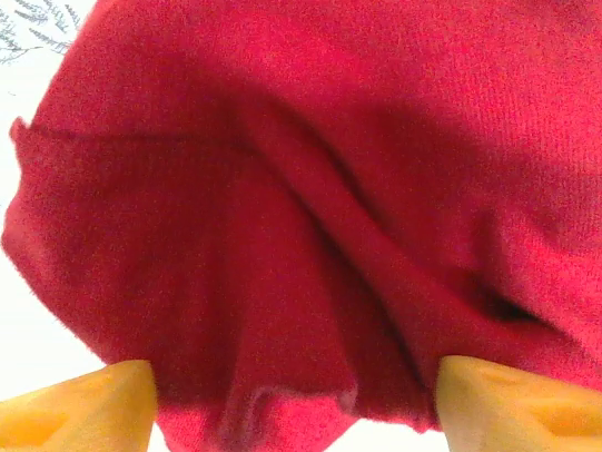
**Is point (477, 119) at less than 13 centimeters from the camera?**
yep

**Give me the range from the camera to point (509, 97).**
approximately 9.7 centimeters

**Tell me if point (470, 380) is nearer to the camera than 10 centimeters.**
yep

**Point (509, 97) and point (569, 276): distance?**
approximately 4.4 centimeters

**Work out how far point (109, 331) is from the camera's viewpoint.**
approximately 10.0 centimeters

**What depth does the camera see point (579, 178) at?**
approximately 9.9 centimeters

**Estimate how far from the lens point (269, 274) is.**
approximately 10.1 centimeters

